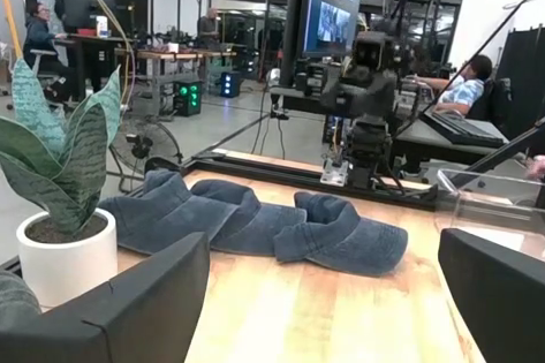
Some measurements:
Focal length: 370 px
Input: Straight-line distance, gripper fingertips to the blue denim cap at [161, 216]?
Output: 17.2 in
Input: 17 in forward along the gripper axis — would that still leave it short of the stitched brim at [369, 254]?
Output: no
Input: How much should the hand move in the plane normal to the approach direction to point right at the stitched brim at [369, 254]?
Output: 4.0 in right and 8.5 in down
